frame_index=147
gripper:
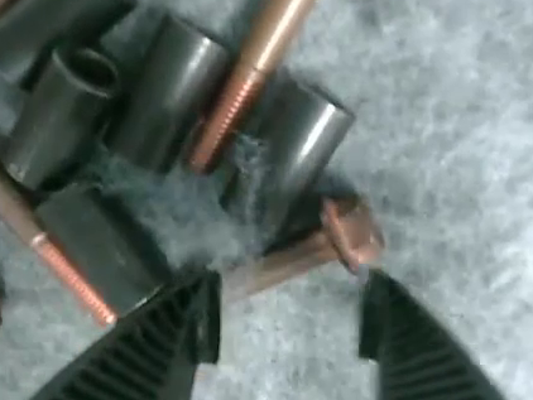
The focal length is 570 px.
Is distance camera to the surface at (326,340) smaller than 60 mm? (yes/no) No
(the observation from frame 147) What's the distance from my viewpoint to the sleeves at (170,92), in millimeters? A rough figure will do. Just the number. 125
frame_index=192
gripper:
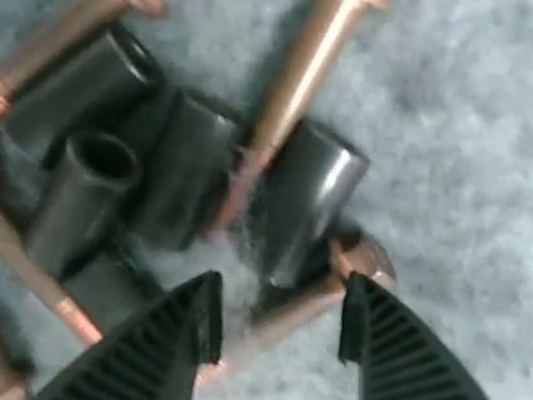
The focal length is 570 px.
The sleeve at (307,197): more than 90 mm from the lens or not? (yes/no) Yes
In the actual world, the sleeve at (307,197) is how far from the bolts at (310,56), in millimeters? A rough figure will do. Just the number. 30
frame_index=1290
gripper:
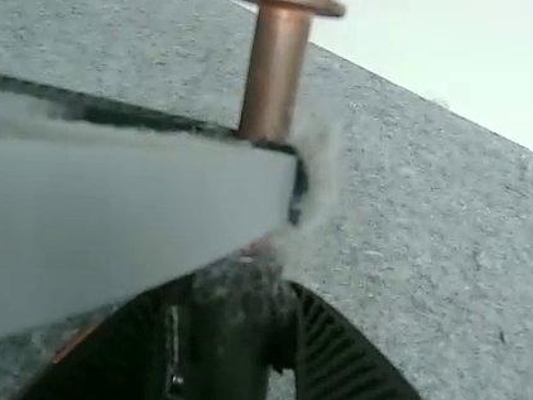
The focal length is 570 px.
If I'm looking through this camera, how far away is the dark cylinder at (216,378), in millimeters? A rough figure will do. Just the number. 116
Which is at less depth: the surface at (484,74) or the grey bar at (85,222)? grey bar at (85,222)
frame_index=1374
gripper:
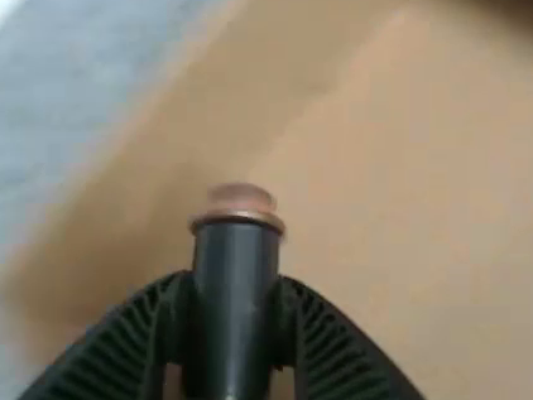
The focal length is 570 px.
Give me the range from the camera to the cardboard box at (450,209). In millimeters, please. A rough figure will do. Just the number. 148
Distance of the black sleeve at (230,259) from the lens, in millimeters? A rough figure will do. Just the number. 117
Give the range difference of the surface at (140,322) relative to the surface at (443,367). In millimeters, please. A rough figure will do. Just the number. -31
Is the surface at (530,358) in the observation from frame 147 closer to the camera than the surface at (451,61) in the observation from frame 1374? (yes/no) Yes
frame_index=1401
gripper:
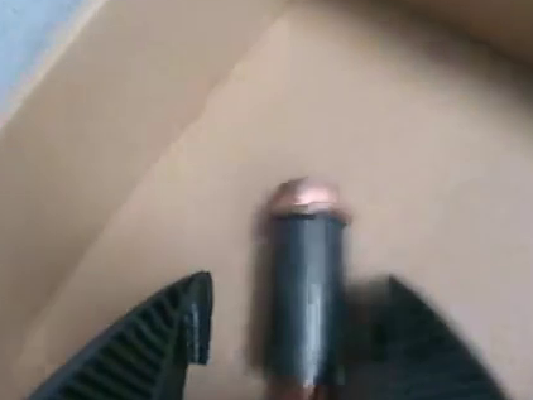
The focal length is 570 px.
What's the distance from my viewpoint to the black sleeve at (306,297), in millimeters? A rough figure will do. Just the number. 127
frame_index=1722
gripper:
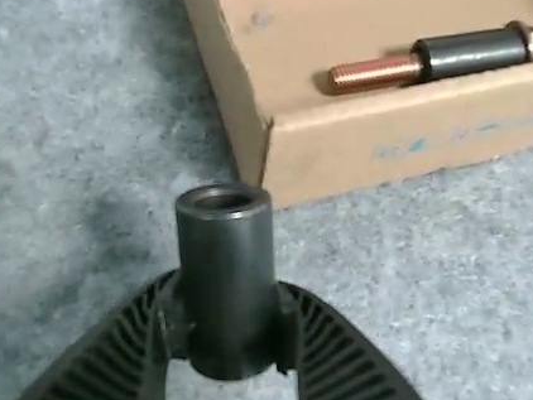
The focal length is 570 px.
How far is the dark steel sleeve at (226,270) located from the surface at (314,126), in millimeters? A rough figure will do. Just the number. 44
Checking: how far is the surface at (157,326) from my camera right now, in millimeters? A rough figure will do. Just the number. 104
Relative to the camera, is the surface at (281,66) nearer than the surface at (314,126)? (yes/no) No
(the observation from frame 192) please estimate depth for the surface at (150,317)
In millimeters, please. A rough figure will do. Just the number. 110
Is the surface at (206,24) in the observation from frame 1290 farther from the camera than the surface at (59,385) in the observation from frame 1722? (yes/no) Yes
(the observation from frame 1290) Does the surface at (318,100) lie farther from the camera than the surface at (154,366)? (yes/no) Yes
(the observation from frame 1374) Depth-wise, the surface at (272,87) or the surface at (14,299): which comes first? surface at (14,299)
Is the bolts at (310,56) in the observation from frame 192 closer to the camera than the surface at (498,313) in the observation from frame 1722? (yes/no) Yes
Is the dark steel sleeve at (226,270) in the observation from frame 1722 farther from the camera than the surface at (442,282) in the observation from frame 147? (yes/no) No
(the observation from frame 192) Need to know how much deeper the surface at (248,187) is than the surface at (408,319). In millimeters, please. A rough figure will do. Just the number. 24
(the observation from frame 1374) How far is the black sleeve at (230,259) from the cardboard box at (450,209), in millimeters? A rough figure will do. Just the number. 63
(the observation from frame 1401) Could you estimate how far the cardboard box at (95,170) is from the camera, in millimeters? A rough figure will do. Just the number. 153
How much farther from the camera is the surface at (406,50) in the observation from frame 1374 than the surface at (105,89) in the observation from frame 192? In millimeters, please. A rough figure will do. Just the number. 47
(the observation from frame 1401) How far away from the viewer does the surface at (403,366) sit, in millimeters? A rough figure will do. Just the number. 97
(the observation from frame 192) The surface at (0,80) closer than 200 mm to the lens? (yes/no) Yes
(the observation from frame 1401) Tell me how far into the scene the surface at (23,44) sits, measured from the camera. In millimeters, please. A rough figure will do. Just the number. 216
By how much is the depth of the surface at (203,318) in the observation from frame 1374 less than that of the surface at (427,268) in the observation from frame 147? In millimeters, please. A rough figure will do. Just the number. 21
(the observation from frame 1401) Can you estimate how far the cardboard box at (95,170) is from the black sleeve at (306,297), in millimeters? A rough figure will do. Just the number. 68
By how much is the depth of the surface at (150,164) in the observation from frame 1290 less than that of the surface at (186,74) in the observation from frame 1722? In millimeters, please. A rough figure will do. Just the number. 122
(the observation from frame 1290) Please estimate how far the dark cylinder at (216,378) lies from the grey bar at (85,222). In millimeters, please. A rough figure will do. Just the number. 63
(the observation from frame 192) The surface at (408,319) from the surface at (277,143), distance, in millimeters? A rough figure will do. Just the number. 46
